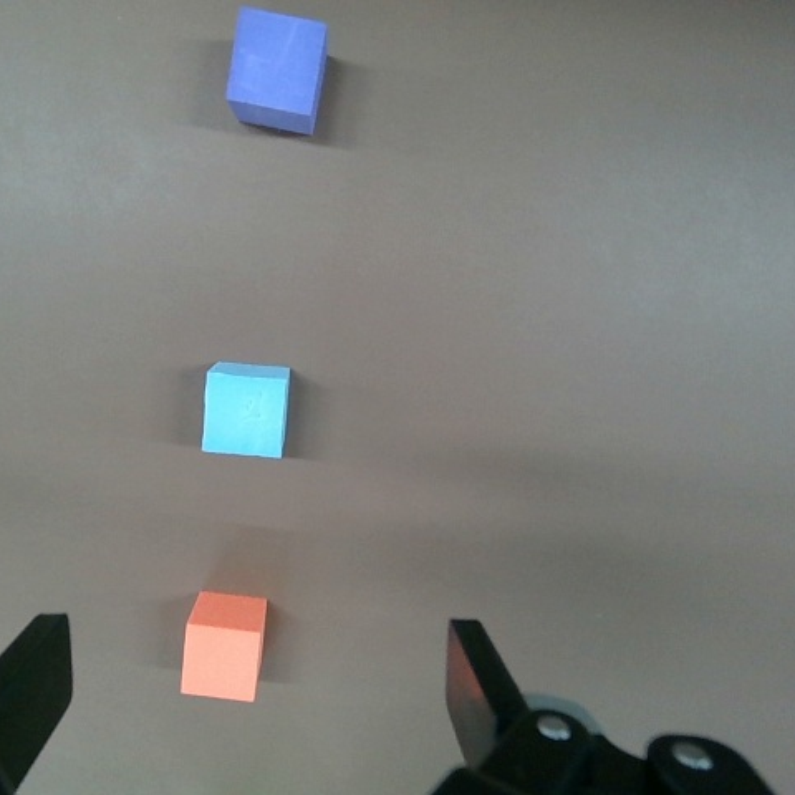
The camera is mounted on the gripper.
**In a NumPy image array indexed as img[row, col] with row 0 at the top, is the row index of the orange block located at <227, 621> smaller than that of the blue block located at <279, 50>?**
no

**Suppose the image is rotated 180 degrees. Which of the blue block located at <279, 50> or the orange block located at <227, 621> would end up nearer the top edge?**
the orange block

